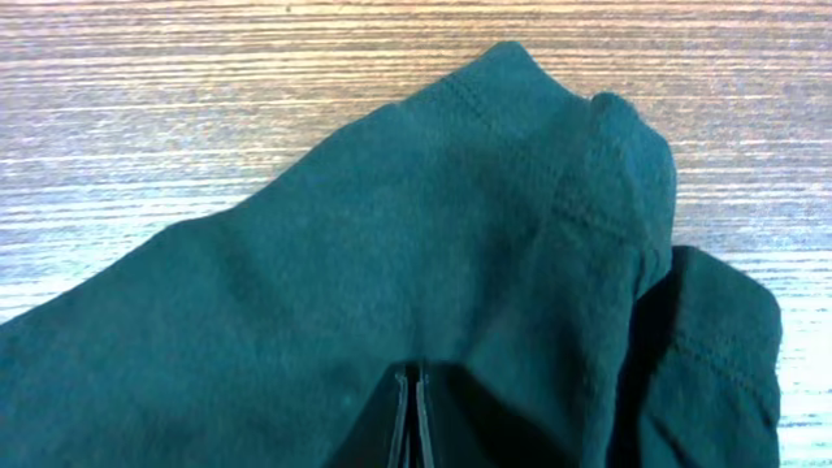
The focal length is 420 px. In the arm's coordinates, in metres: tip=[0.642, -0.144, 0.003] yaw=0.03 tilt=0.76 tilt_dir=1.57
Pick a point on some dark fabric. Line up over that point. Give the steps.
Dark fabric: pixel (455, 241)
Going straight down, the gripper lands at: (411, 382)
Gap right in the image ≈ 0.011 m
Gap up in the image ≈ 0.036 m
Image right, in the arm's axes = (cos(yaw), sin(yaw)) = (cos(0.03), sin(0.03)) = (1.000, 0.030)
Image up, in the arm's axes = (-sin(yaw), cos(yaw)) = (-0.030, 1.000)
Move = gap right × image right + gap up × image up = 0.011 × (1.000, 0.030) + 0.036 × (-0.030, 1.000) = (0.010, 0.036) m
New position = tip + move = (0.642, -0.144) + (0.010, 0.036) = (0.652, -0.108) m
Length of the move = √(0.010² + 0.036²) = 0.037 m
Lined up before moving (within 0.02 m)? 0.037 ≥ 0.02, so no
